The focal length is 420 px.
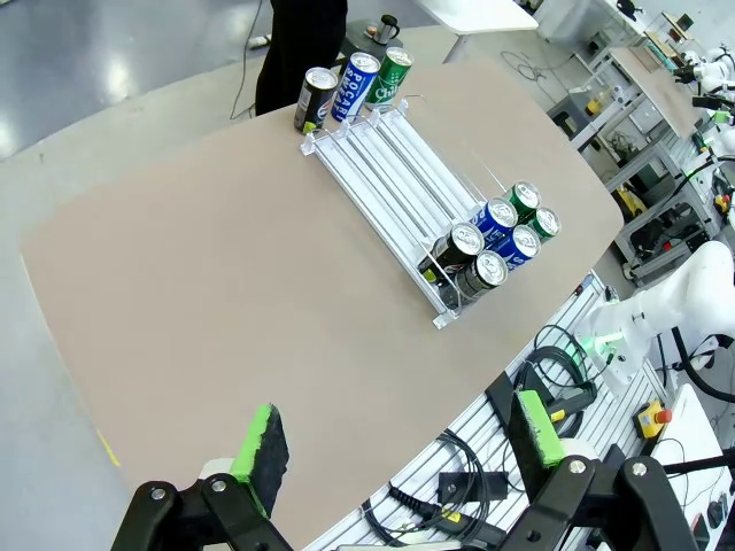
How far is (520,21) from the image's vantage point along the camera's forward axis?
1259 mm

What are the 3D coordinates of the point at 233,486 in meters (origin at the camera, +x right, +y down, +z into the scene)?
(-0.035, 0.054, 0.096)

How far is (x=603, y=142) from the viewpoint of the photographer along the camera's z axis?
2.761 m

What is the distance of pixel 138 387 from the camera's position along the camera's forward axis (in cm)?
46.5

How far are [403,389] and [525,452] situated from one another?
482mm

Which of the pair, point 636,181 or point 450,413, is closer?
point 450,413

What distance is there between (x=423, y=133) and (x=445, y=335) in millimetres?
410

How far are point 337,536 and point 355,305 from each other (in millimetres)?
385

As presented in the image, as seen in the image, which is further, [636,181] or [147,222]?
[636,181]

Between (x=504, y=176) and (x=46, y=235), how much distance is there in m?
0.855

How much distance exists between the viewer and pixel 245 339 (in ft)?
1.762

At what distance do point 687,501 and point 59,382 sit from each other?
1.962m

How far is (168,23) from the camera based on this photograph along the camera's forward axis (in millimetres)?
1844

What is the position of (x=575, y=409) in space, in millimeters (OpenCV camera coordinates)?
(454, 280, 798)

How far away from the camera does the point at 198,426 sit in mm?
475

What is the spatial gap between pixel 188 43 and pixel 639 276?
2.964m

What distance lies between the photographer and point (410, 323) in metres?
0.629

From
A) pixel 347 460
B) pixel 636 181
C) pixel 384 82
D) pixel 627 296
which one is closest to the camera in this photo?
pixel 347 460

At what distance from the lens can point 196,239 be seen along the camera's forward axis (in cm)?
56.2

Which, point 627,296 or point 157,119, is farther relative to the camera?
point 627,296

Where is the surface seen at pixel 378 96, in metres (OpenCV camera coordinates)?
(0.021, -0.348, 0.738)

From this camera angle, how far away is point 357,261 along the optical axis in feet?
2.088

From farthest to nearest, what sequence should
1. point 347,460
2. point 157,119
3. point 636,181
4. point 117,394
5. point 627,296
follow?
point 636,181, point 627,296, point 157,119, point 347,460, point 117,394
